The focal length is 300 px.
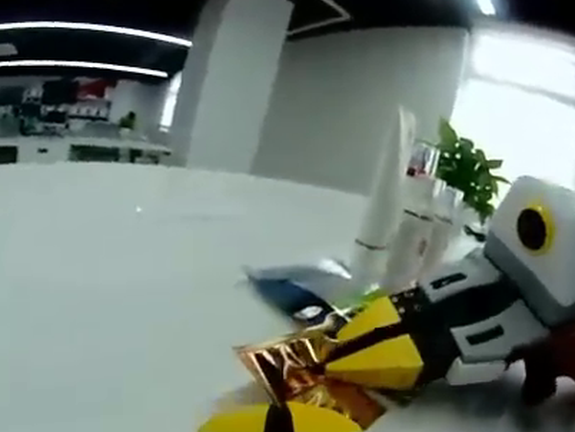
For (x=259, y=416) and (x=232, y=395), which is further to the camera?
(x=232, y=395)

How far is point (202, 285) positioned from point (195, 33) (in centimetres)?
338.3

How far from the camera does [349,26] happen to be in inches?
118.25

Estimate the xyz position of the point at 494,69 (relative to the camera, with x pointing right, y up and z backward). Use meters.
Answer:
(1.732, 1.330, -1.920)

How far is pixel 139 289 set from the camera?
0.614 ft

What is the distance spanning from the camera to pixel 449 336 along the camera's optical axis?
0.133 m

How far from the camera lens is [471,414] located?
128 mm

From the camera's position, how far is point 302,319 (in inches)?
7.57

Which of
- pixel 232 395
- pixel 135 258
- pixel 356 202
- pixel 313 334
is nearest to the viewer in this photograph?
pixel 232 395

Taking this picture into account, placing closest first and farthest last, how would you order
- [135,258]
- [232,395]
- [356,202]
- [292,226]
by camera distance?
[232,395] → [135,258] → [292,226] → [356,202]

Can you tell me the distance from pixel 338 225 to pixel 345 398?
445mm

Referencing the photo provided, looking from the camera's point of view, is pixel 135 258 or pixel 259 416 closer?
pixel 259 416

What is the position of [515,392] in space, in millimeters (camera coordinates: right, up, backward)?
(177, -122, -151)

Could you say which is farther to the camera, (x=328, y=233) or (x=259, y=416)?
(x=328, y=233)

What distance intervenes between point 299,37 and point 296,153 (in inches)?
67.69

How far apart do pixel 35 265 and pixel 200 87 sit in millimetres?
2656

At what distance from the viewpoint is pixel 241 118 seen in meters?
2.767

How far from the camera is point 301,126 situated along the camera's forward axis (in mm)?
3539

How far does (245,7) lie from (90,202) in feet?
9.369

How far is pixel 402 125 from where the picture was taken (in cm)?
28.1

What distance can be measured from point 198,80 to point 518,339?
2921 mm

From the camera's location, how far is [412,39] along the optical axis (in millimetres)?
2458

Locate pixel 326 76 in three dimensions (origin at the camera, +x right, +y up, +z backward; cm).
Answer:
(46.0, 163.6, -325.8)
